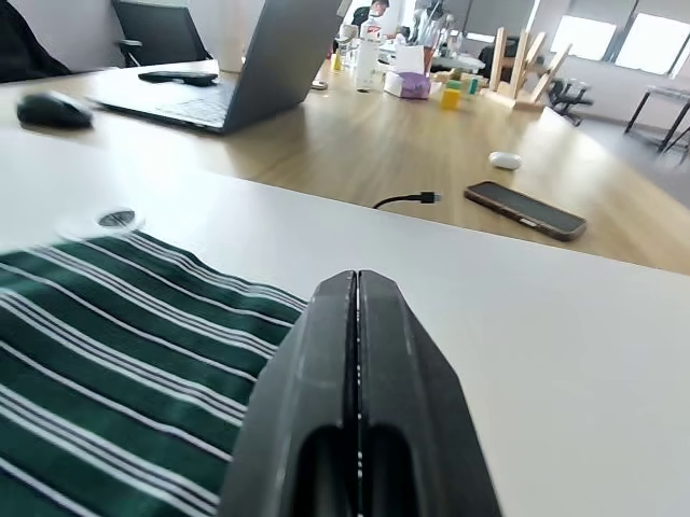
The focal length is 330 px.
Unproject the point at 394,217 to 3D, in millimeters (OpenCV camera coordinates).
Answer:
(49, -59, 352)

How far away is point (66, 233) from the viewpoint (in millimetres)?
254

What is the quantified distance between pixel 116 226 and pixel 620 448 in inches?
14.96

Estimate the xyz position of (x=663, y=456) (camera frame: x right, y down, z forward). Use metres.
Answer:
(0.175, 0.103, 0.178)

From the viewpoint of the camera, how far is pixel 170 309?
201 mm

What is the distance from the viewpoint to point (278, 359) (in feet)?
0.212

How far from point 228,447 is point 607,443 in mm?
202

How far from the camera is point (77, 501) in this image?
0.423ft

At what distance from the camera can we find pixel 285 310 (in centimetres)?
21.2

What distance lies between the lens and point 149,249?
24.8 cm

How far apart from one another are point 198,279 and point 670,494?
296 millimetres

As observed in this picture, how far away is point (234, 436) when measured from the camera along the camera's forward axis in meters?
0.156

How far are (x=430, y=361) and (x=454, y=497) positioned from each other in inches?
0.85

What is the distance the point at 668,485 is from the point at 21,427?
319 millimetres

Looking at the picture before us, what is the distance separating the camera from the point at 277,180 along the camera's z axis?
0.393m

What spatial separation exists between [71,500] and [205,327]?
0.301 feet

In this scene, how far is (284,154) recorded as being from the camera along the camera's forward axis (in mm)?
462

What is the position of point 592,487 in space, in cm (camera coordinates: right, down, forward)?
(12.1, 10.7, 16.0)
